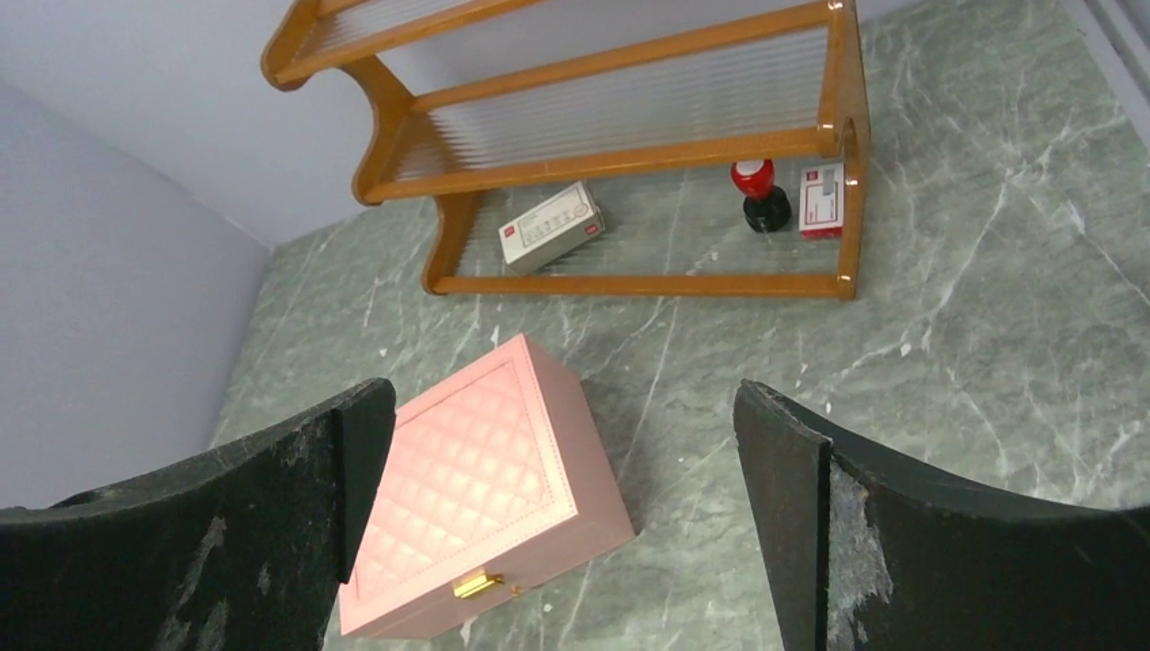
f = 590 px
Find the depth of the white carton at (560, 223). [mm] Approx. 633 millimetres
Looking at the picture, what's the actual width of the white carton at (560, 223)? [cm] Approx. 6.2 centimetres
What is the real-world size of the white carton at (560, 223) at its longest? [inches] Approx. 4.5 inches
